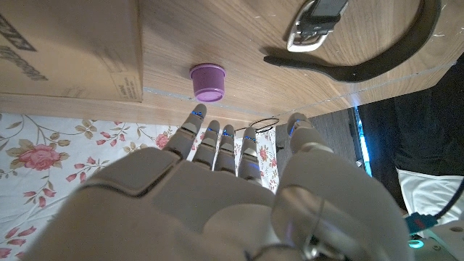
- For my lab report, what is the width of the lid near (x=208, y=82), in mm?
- 54 mm
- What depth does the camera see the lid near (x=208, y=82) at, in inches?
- 10.3 in
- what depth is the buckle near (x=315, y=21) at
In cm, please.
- 19.2 cm
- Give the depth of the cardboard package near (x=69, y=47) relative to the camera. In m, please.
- 0.108 m
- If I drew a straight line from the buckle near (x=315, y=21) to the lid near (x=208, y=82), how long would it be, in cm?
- 16.1 cm
